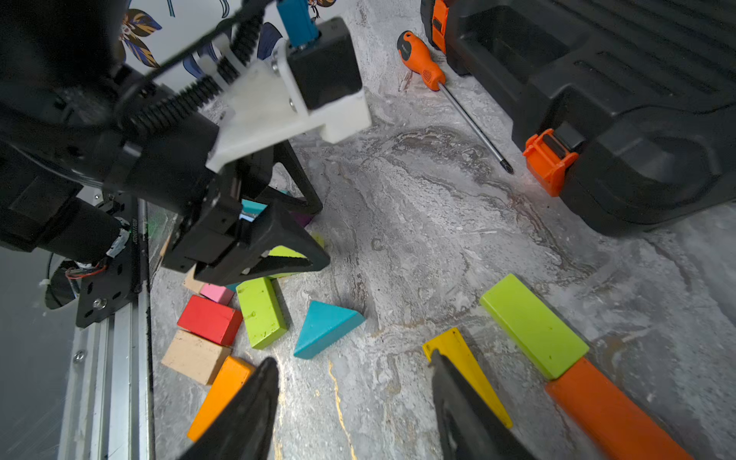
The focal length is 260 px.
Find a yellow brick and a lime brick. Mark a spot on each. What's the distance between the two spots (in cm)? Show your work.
Yellow brick: pixel (466, 358), depth ~ 17.6 cm
Lime brick: pixel (534, 326), depth ~ 17.6 cm
Gap in the image plane ~ 5.1 cm
Depth gap = 17.6 - 17.6 = 0.0 cm
Total distance = sqrt(gap in the image plane**2 + depth gap**2) = sqrt(5.1**2 + 0.0**2) = 5.1 cm
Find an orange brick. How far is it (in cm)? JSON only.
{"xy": [613, 414], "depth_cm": 14.6}
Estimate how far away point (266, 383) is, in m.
0.081
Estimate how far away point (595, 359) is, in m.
0.171
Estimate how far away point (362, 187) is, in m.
0.292
